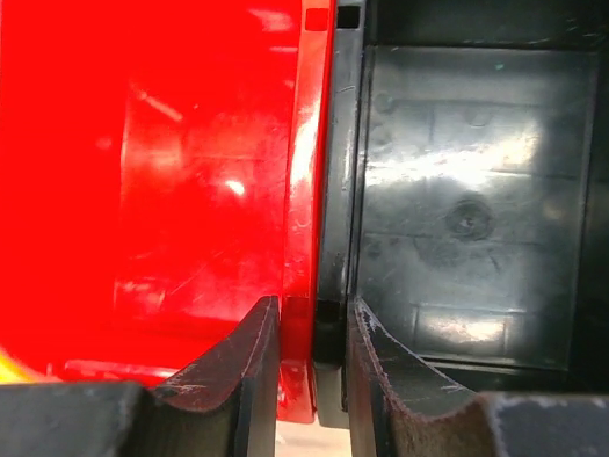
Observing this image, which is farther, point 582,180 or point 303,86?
point 582,180

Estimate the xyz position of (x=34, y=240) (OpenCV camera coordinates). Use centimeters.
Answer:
(-10.4, 0.5, 17.7)

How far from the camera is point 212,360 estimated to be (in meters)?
0.091

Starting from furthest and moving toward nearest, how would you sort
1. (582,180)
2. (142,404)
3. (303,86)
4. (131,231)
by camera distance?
(131,231)
(582,180)
(303,86)
(142,404)

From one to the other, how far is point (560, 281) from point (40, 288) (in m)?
0.221

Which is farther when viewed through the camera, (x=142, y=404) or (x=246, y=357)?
(x=246, y=357)

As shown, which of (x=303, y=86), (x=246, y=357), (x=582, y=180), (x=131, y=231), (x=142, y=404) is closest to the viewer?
(x=142, y=404)

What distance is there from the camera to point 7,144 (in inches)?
6.47

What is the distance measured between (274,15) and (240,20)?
0.016 meters

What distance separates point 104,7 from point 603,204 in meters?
0.224

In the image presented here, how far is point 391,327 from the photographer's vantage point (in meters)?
0.210

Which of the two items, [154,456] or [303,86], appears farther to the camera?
[303,86]

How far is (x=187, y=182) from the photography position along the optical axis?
0.225 m

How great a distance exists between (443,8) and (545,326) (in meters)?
0.143

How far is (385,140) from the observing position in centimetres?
21.0

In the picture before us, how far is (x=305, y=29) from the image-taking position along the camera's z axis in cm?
14.0

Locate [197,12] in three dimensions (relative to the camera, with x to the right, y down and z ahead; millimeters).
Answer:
(-47, -95, 206)

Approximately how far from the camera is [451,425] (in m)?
0.041

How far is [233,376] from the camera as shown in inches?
3.23

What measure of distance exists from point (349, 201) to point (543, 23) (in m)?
0.121

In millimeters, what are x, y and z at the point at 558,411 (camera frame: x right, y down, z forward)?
(18, 13, 31)

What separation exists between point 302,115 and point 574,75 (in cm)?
13.8

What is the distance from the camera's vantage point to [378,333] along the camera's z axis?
10.7cm
